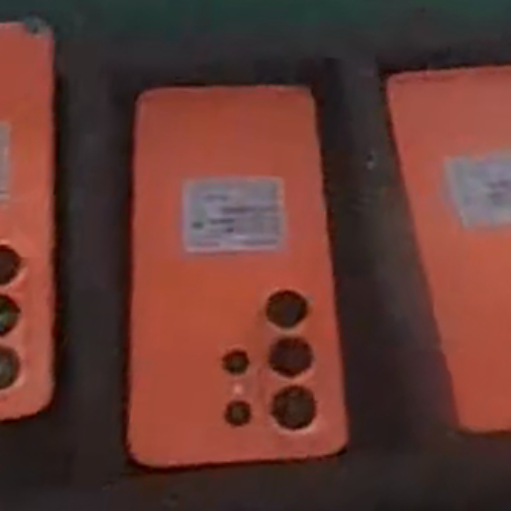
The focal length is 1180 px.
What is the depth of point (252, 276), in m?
0.454
